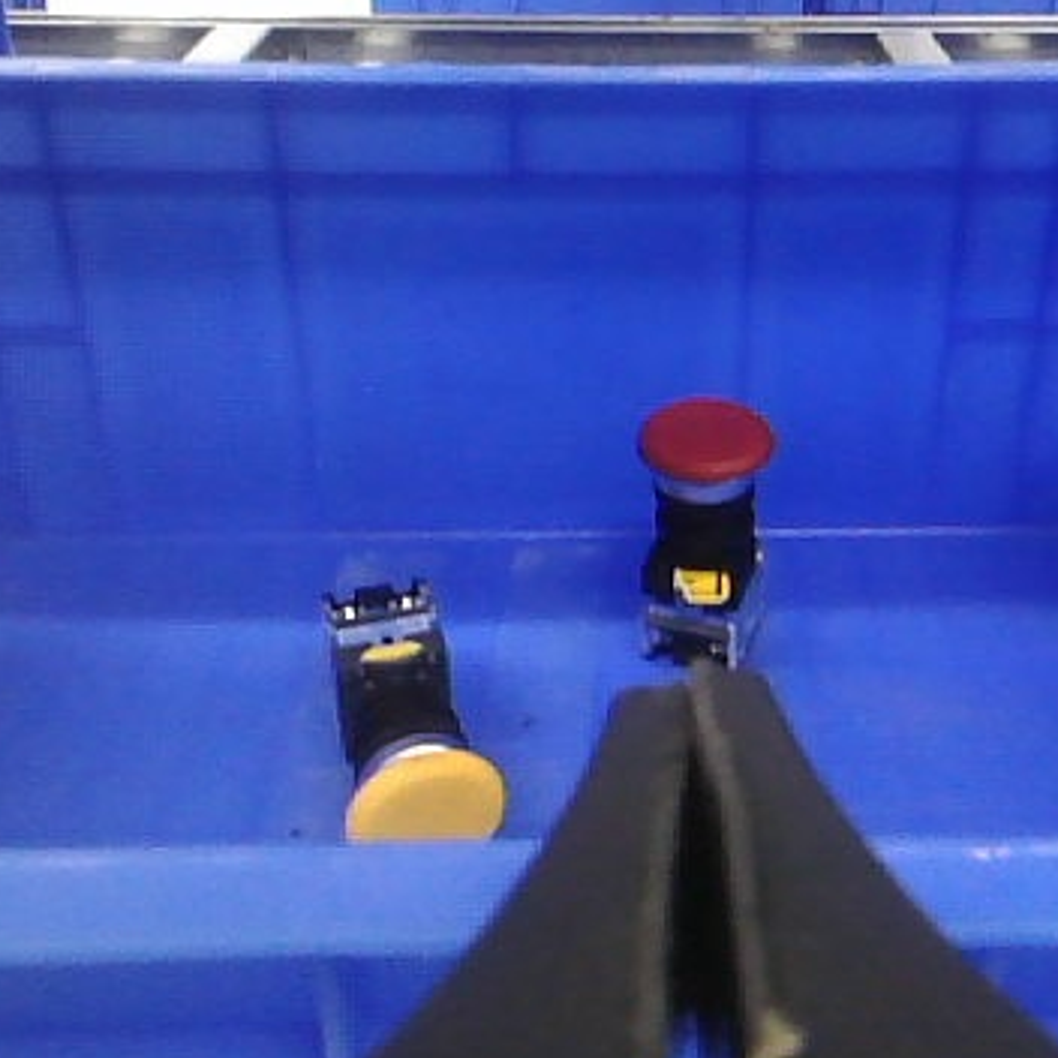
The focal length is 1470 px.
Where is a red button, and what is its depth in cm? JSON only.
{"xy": [704, 443], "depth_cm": 39.9}
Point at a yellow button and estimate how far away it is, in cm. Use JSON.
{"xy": [443, 795], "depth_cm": 35.9}
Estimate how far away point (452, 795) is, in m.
0.360
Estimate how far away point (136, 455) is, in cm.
46.3
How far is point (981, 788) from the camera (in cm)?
38.4
